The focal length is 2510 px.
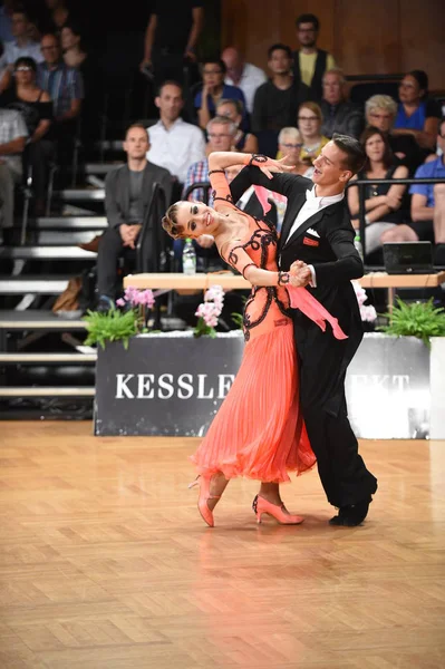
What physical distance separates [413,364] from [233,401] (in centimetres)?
474

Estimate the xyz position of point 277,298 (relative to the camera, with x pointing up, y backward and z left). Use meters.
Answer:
(0.15, -10.18, -0.22)

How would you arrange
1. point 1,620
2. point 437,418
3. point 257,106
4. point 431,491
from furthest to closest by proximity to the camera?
point 257,106 → point 437,418 → point 431,491 → point 1,620

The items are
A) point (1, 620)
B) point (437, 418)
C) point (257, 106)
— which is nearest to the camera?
point (1, 620)

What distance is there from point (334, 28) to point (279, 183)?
12867mm

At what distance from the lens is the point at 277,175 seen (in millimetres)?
10383

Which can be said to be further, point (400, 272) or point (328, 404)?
point (400, 272)

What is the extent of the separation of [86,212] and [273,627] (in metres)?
13.8

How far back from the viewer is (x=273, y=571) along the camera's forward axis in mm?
8844

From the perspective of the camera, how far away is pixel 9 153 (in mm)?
20344

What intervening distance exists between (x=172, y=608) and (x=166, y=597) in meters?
0.27

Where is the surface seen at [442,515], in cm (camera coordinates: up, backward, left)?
(-77, -1062, -93)

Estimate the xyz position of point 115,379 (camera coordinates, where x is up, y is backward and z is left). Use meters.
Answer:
(-0.27, -15.16, 0.65)

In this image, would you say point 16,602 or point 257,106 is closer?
point 16,602

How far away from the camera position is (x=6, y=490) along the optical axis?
12.0 metres

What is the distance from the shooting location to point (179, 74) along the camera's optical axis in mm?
21875

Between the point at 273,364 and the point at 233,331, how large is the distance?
518 centimetres

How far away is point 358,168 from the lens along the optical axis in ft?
32.5

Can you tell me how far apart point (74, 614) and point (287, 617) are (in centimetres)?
66

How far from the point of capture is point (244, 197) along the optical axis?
16.8 meters

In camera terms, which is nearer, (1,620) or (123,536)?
(1,620)

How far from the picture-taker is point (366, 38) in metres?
23.0

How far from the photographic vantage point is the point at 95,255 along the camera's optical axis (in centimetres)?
1923
